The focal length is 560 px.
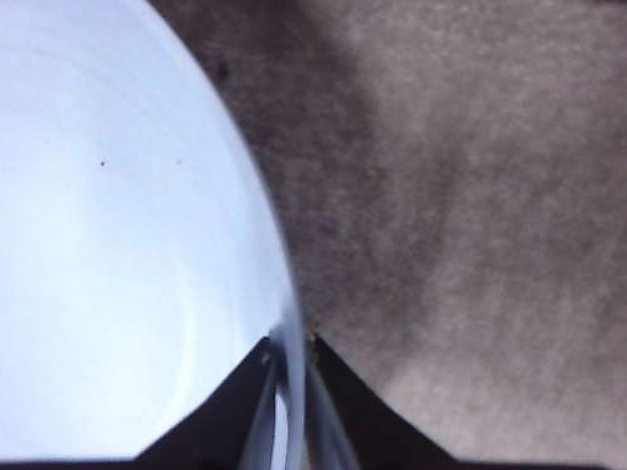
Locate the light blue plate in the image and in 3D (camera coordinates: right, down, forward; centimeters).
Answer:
(44, 234), at (-7.3, 0.0, 15.0)

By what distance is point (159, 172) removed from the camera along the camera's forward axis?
13.6 cm

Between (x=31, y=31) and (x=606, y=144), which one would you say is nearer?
(x=606, y=144)

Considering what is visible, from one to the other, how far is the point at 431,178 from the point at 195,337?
0.072 meters

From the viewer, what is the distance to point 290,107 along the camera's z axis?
0.126 m

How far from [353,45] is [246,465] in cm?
8.4

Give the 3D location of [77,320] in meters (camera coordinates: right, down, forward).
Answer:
(-0.066, 0.024, 0.154)

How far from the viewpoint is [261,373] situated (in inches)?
4.23

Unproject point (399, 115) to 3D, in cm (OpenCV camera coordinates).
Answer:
(1.8, -2.5, 11.9)

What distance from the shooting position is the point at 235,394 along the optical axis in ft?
0.324

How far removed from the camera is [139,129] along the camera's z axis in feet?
0.443

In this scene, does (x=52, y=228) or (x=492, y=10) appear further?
(x=52, y=228)

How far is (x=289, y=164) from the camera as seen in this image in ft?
0.423

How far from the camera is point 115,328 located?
151mm

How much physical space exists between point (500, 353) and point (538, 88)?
0.055 metres

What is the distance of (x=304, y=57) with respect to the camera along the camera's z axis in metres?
0.123

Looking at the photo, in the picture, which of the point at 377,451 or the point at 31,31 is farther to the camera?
the point at 31,31

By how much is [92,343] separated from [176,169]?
0.058 meters
